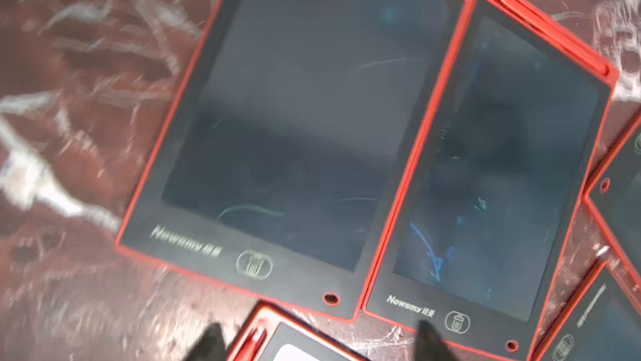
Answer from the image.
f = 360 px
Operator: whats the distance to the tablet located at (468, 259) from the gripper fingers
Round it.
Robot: 19 cm
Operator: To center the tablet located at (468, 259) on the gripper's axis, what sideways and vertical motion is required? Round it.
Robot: 10 cm to the right; 10 cm down
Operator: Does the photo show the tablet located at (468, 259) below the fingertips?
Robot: no
